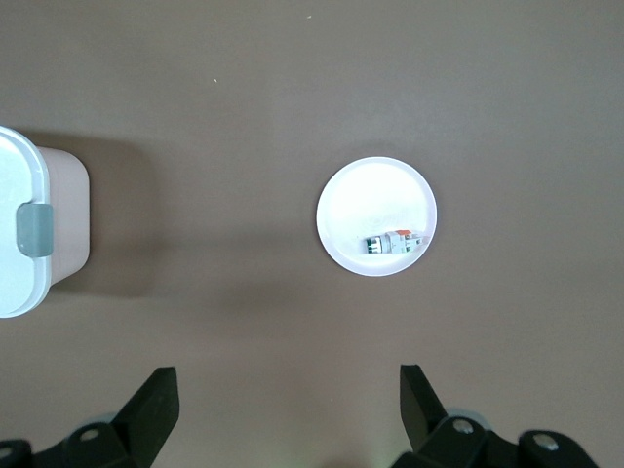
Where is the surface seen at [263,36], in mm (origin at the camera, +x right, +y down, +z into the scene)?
(-75, -295, 555)

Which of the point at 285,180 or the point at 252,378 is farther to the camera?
the point at 252,378

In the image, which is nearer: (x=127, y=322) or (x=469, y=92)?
(x=469, y=92)

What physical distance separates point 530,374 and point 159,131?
28.72 inches

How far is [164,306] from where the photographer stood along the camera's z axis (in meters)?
0.625

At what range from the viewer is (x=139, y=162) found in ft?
1.926

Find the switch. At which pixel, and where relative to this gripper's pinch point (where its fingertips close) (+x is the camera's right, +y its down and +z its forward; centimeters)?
[397, 242], offset (13.5, -5.0, 40.3)

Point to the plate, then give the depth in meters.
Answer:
(375,205), 0.591 meters

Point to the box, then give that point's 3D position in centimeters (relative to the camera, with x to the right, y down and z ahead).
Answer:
(21, 234), at (-34.7, -0.1, 44.3)

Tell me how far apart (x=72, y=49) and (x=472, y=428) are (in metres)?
0.697

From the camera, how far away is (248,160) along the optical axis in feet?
1.919

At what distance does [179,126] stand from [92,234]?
228 mm

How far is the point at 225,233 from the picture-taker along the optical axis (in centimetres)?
60.4

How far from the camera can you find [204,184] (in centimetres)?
59.2

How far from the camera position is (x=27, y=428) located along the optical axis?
66.4 centimetres

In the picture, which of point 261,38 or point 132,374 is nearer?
point 261,38

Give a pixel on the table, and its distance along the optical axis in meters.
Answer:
[291,401], 0.650 meters

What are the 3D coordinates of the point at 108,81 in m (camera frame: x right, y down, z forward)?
(-0.312, -0.234, 0.568)

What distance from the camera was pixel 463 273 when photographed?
2.000ft

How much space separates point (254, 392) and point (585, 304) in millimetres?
572

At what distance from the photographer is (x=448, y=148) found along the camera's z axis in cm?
57.9
